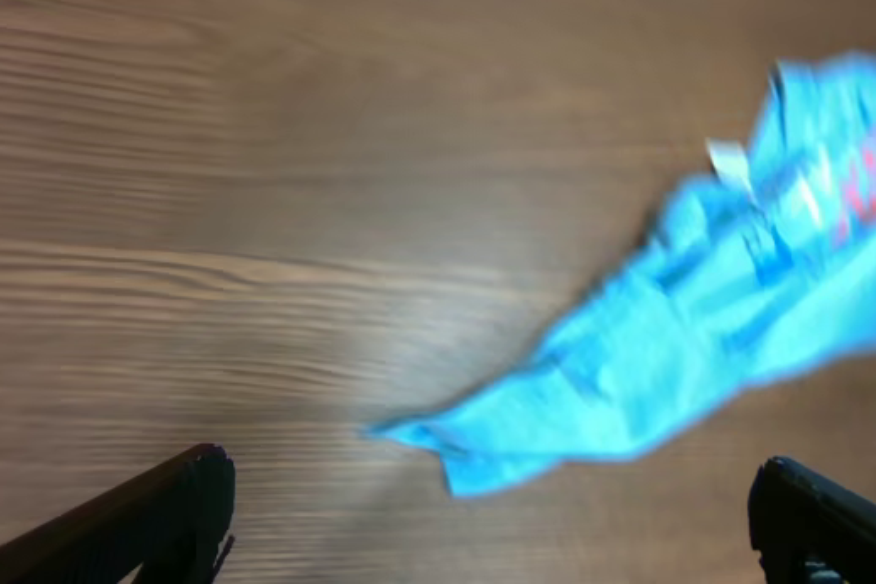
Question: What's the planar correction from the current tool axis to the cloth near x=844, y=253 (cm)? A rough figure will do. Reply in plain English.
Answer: Move the gripper 24 cm right and 7 cm down.

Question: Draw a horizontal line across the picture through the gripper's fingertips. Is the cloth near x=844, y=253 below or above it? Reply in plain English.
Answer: The cloth near x=844, y=253 appears above the gripper's fingertips in the picture.

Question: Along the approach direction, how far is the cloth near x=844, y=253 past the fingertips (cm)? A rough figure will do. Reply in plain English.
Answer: The cloth near x=844, y=253: 27 cm.

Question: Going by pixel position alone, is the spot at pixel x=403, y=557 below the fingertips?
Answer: Yes.

